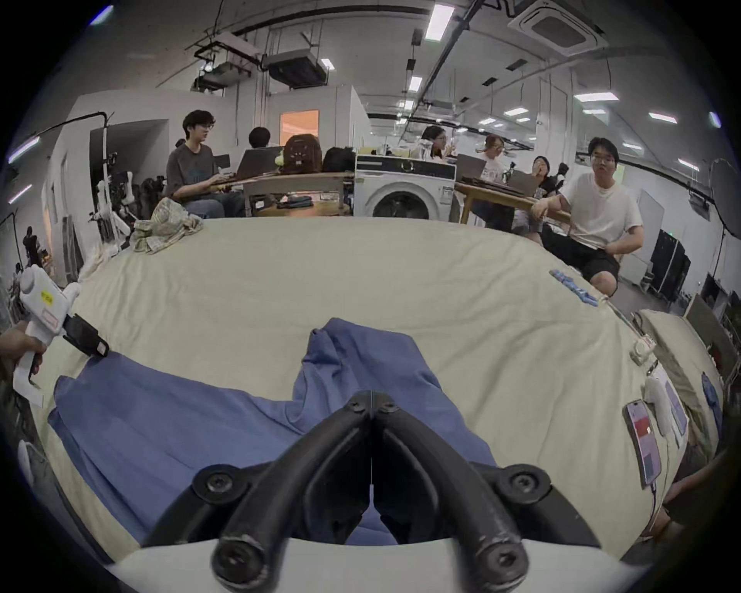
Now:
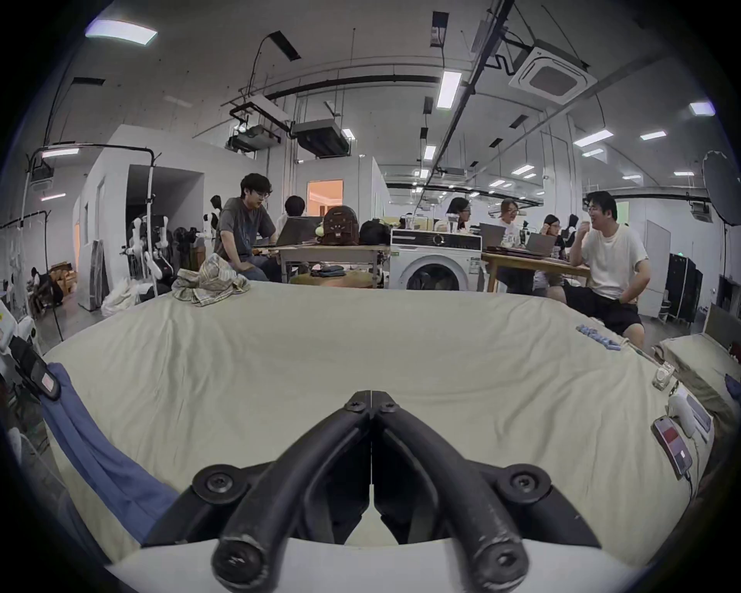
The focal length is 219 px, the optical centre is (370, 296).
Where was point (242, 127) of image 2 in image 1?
[209, 67]
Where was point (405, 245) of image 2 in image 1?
[371, 171]
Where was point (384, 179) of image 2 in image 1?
[365, 109]
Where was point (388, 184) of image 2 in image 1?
[369, 115]
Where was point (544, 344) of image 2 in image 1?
[508, 283]
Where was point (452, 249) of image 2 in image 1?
[422, 177]
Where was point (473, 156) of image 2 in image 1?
[463, 91]
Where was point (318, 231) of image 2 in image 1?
[278, 160]
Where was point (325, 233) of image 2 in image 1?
[285, 162]
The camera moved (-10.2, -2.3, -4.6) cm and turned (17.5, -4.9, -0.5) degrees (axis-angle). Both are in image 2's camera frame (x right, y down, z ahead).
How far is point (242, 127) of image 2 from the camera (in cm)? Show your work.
Same point in image 1: (209, 67)
Lens distortion: too large to triangulate
Depth by eye ~ 360.8 cm
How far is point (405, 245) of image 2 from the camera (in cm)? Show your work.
Same point in image 1: (371, 171)
Lens distortion: too large to triangulate
Depth by eye ~ 129.4 cm
